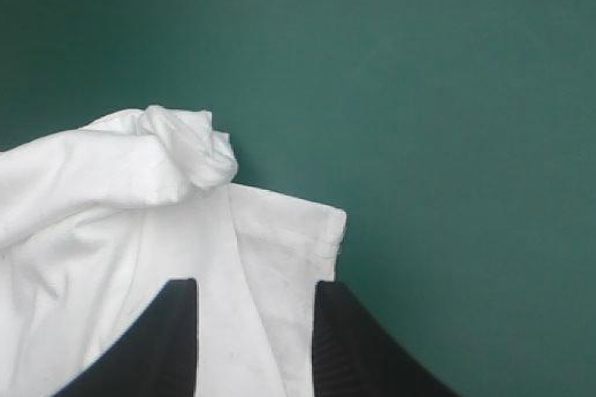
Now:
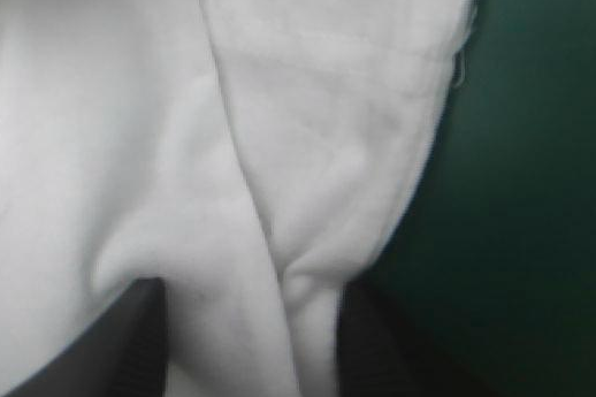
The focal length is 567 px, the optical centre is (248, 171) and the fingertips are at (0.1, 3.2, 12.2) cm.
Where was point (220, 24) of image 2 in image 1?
[239, 221]
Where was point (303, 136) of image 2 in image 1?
[273, 273]
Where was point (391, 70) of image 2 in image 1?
[318, 248]
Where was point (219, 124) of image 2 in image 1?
[237, 264]
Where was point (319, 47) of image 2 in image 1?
[284, 236]
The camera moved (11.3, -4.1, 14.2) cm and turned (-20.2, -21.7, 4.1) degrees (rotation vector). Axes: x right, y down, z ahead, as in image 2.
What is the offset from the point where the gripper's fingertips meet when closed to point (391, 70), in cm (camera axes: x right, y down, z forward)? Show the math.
Same point in image 1: (318, 248)
Lens distortion: small
Corrected for the turn = (318, 248) rotated by (20.2, 21.7, -4.1) degrees = (563, 25)
Parallax in x = 563 - 391 = 172 px
Pixels from centre = 563 - 248 = 315 px
Depth = (focal length × move right - pixels from centre × move ahead) / parallax = (567 × 11.3 - 315 × 14.2) / 172 = (6407.1 - 4473) / 172 = 1934.1 / 172 = 11.2 cm
Right of the camera = (x - centre x) × depth / focal length = (391 - 248) × 11.2 / 567 = 2.8 cm
Down from the camera = (y - centre y) × depth / focal length = (70 - 171) × 11.2 / 567 = -2.0 cm
From the fingertips = (right, down, depth) - fingertips = (2.8, -2.0, 11.2) - (0.1, 3.2, 12.2) = (2.7, -5.2, -1.0) cm
Would the fingertips close on that exact spot? no
